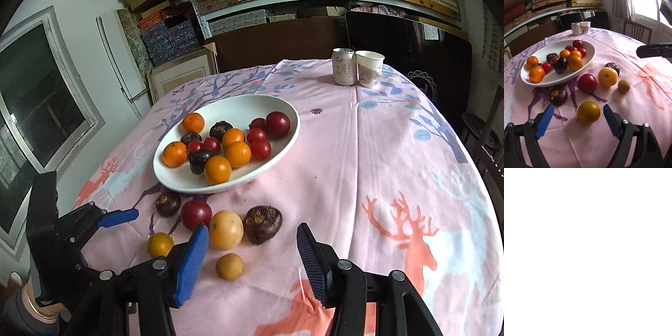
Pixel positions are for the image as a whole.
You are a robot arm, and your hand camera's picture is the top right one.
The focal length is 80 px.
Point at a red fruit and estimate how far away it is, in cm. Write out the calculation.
Location: (586, 83)
Opposite edges: (580, 91), (594, 76)
Size in pixels = sqrt((594 - 580)**2 + (91 - 76)**2) = 21 px
Real size ~ 3.8 cm
Distance from the camera = focal length * real size / size in pixels = 80 * 3.8 / 21 = 14.5 cm
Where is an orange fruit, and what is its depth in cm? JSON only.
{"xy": [588, 112], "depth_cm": 10.9}
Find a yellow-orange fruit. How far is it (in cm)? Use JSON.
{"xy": [608, 76], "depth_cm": 15.0}
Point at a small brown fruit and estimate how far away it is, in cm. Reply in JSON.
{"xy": [623, 86], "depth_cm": 13.9}
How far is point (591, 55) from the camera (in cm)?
22.0
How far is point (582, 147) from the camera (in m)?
0.099
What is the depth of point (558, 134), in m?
0.118
